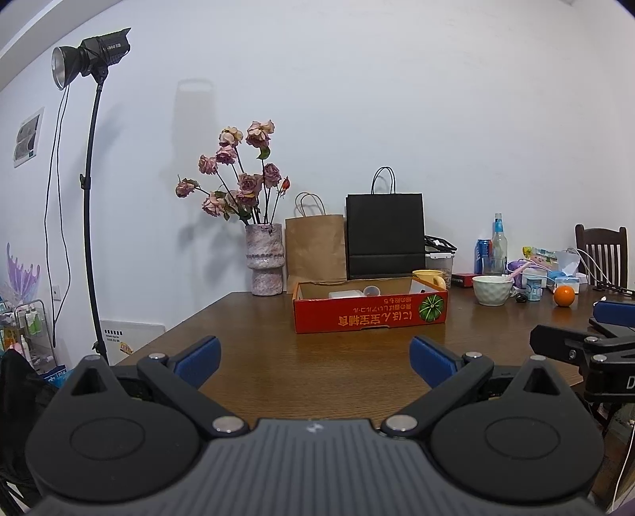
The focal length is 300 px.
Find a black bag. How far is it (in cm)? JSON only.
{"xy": [384, 224], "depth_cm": 93.4}
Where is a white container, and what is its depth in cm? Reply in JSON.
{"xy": [441, 262], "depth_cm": 93.4}
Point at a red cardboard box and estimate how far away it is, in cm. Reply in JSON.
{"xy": [408, 301], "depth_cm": 58.2}
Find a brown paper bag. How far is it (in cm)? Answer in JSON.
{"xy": [314, 239], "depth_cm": 100.4}
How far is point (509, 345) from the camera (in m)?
0.427
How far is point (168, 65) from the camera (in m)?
1.021
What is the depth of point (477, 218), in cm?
100.7
